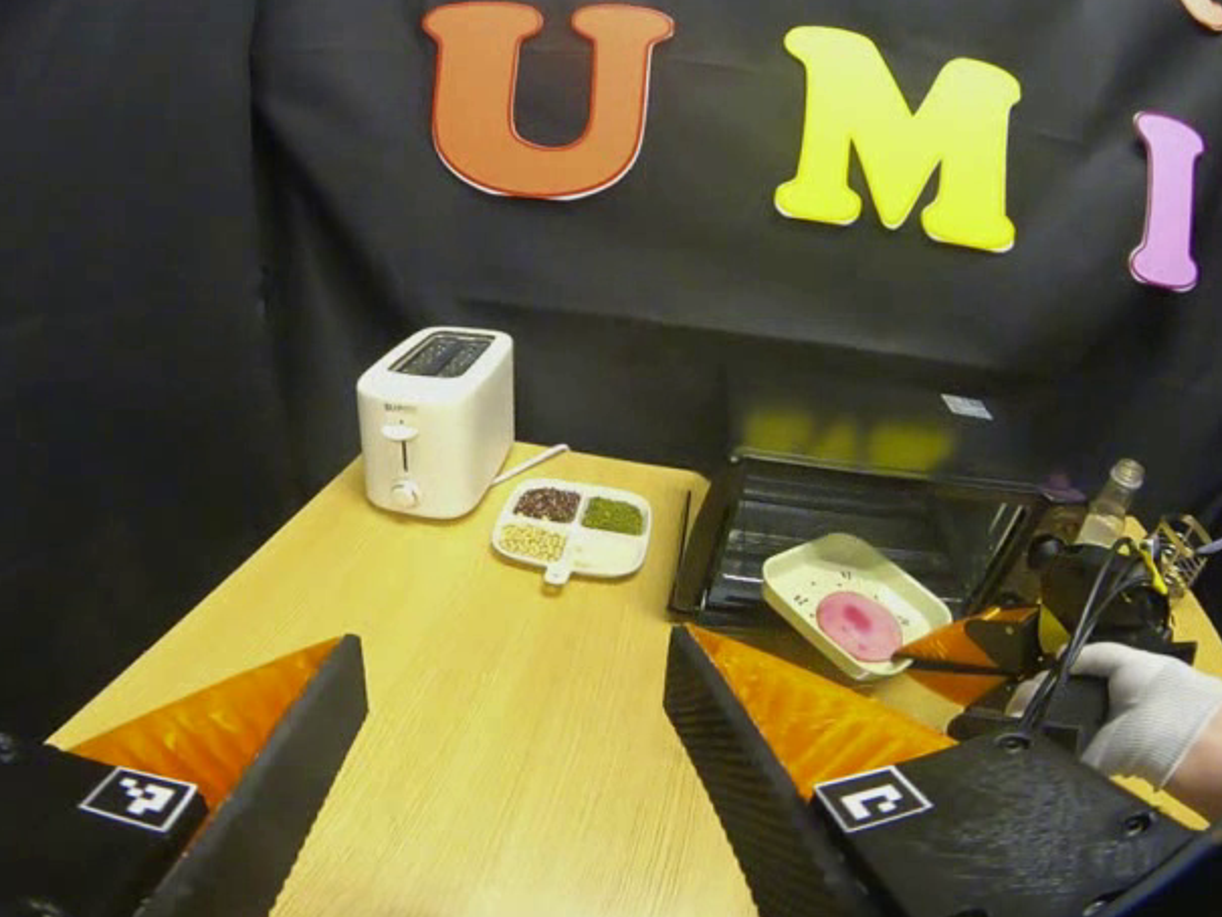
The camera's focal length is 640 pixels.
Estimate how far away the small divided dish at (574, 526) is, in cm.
60.7
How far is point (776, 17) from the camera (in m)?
0.64
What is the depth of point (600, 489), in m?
0.66
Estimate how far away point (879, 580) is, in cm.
45.7
